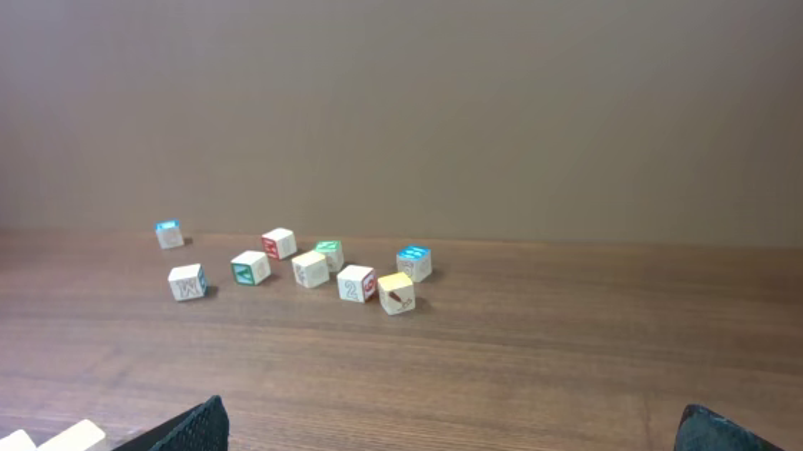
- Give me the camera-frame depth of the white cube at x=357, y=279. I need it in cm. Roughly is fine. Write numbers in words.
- forty-nine centimetres
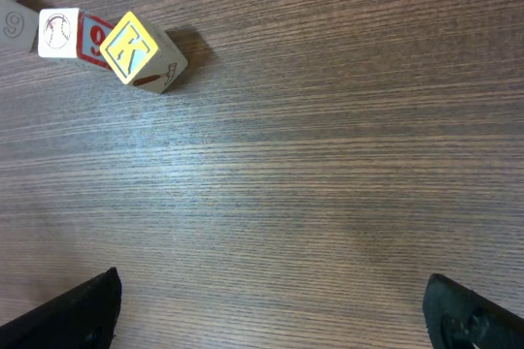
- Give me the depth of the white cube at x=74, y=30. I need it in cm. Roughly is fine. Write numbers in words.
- eighteen centimetres
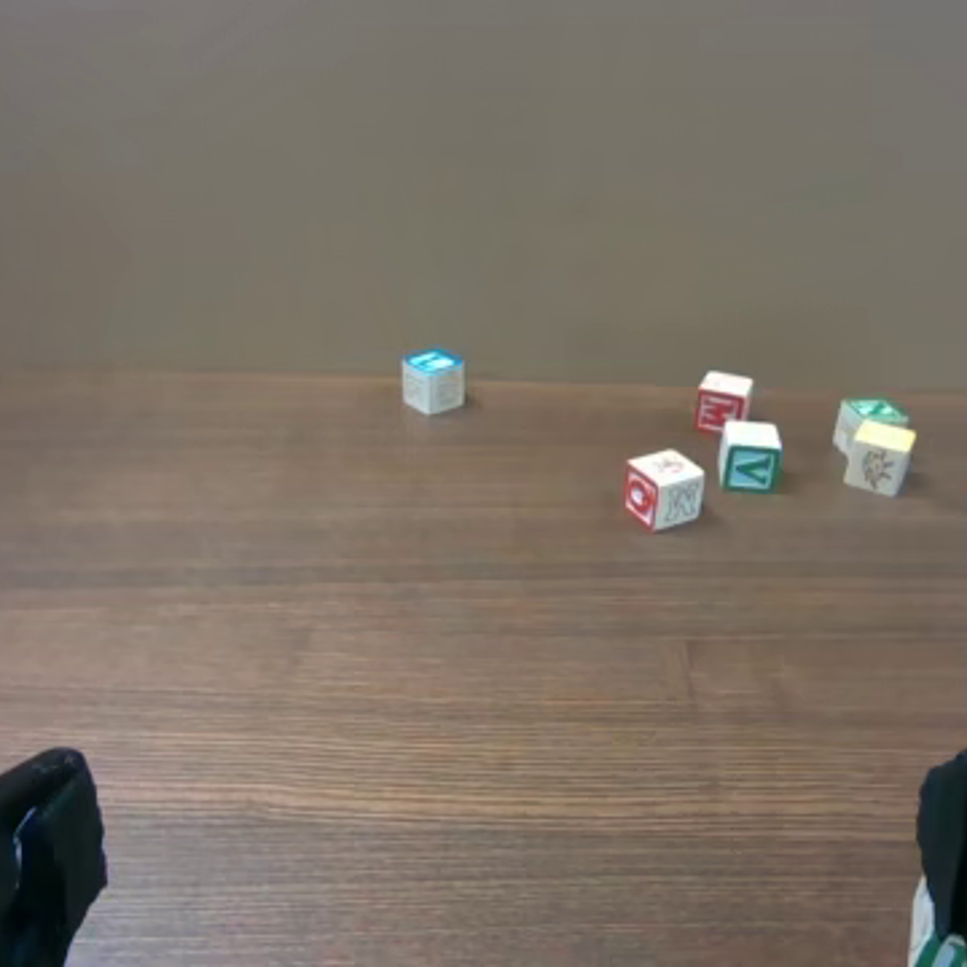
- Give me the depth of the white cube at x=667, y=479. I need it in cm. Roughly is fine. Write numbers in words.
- forty-five centimetres
